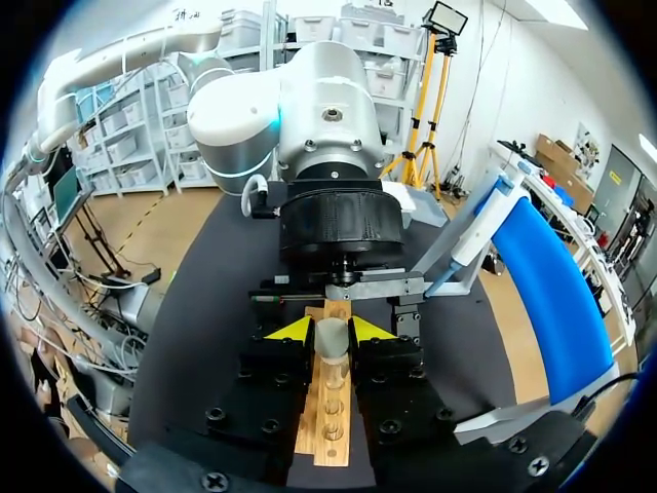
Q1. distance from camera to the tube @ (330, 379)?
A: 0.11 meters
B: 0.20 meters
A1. B: 0.20 meters

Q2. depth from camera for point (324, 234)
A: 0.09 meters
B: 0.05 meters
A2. A: 0.09 meters

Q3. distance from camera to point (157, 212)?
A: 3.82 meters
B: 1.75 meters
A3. B: 1.75 meters

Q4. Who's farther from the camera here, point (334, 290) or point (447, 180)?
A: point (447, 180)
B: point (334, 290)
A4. A: point (447, 180)

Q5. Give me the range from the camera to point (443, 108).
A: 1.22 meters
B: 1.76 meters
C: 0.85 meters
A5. B: 1.76 meters

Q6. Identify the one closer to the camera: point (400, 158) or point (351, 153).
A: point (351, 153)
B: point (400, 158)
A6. A: point (351, 153)

